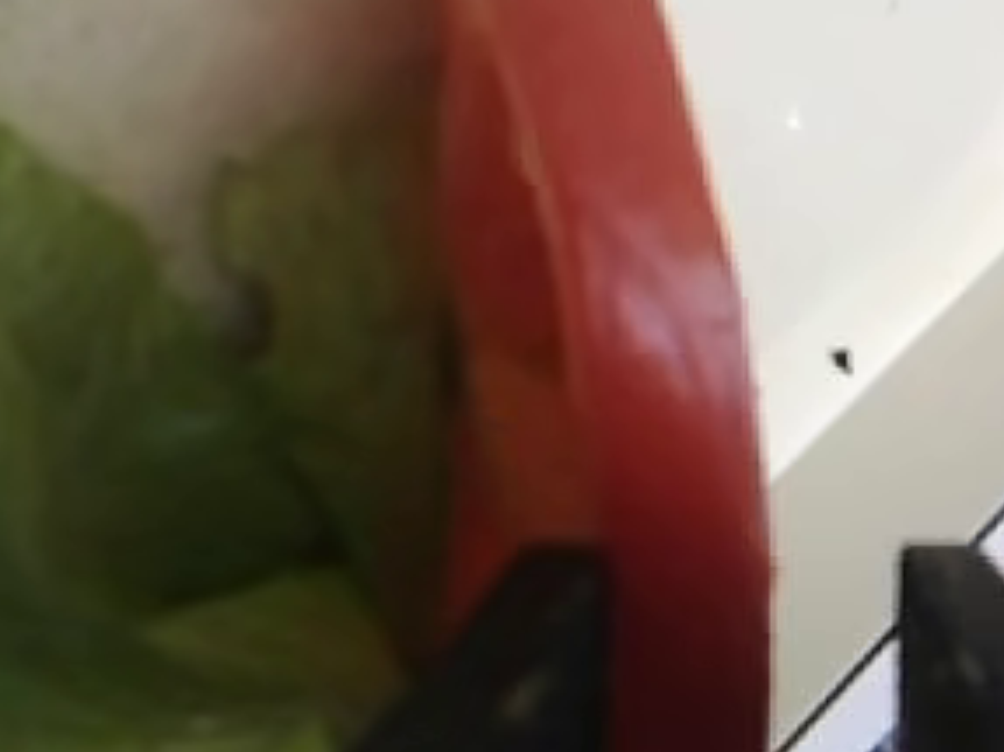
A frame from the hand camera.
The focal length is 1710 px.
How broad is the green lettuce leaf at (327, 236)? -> 0.6 inches
